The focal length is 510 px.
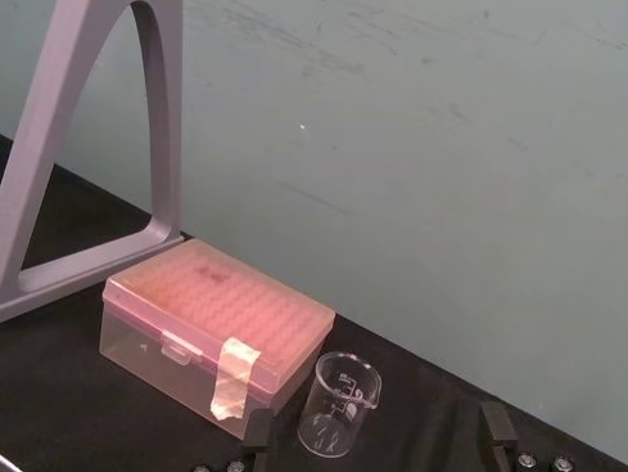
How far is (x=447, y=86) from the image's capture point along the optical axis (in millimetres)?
594

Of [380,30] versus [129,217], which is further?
[380,30]

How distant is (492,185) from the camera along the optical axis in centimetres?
60.1

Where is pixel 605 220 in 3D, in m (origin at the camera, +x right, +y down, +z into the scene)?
(0.334, -0.018, 0.556)

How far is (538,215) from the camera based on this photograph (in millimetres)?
586

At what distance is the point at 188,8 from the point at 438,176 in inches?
16.31

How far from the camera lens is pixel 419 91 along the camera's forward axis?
23.99 inches

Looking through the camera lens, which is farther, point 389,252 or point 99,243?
point 389,252

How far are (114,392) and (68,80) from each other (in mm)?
172

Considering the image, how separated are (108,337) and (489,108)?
0.475 metres

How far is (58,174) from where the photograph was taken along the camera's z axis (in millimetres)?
492

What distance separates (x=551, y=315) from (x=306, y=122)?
1.321 ft

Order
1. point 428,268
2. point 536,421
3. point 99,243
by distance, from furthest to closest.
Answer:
point 428,268 → point 99,243 → point 536,421

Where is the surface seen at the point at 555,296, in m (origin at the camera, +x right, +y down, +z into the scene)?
(0.298, 0.075, 0.602)

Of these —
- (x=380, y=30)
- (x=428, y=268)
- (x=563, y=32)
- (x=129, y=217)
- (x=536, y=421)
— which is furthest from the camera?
(x=428, y=268)

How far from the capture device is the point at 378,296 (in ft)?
2.325

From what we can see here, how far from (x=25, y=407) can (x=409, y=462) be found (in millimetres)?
215

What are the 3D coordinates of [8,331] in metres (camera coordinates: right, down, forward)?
(-0.179, 0.056, 0.307)

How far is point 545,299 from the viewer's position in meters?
0.608

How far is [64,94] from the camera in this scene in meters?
0.278

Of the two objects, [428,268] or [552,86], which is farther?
[428,268]

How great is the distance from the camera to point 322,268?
735 millimetres

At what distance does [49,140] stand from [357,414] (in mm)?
225
